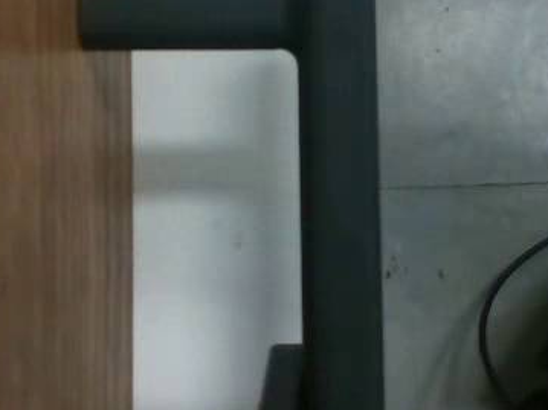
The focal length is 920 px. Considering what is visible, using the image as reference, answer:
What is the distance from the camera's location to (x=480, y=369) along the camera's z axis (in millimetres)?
754

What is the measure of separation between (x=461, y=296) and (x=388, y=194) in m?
0.105

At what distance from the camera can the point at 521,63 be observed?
2.522 feet

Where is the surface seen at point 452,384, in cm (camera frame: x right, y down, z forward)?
(14.7, 14.9, 75.4)

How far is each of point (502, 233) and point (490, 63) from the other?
14.5 centimetres

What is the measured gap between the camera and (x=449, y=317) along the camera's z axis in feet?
2.483

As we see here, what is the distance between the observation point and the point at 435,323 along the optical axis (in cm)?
75.7

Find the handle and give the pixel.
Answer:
[335, 145]

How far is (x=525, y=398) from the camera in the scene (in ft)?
2.252

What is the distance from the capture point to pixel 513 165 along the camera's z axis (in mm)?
764

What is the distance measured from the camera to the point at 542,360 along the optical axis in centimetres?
62.7

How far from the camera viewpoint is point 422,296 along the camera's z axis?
0.758 metres

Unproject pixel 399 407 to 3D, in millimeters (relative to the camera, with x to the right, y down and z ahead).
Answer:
(103, 167, 753)

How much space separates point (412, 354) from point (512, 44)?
0.275 m
